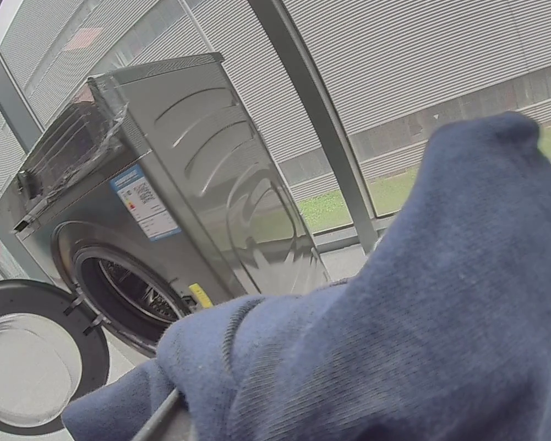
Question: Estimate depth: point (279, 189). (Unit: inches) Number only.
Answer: 26.7

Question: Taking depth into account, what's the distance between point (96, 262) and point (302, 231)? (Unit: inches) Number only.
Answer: 20.8

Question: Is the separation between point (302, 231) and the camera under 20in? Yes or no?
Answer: no

